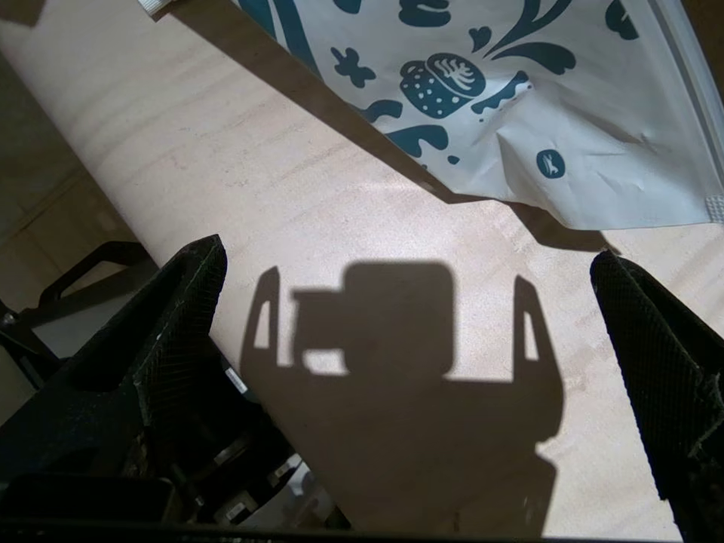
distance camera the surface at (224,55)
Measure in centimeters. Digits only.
22.0

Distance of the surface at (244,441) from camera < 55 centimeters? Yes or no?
No.

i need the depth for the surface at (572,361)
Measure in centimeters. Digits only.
19.8

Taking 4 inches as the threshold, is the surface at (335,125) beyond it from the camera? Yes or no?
Yes.

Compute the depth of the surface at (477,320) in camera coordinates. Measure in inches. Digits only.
8.0

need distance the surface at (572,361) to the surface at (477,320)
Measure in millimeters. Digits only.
41

